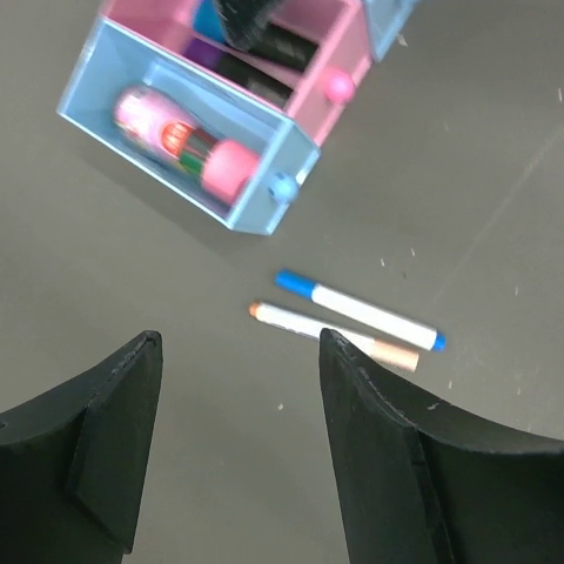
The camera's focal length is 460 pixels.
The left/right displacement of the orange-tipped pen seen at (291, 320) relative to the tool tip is 4 cm right.
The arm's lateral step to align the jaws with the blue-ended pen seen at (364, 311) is 9 cm right.
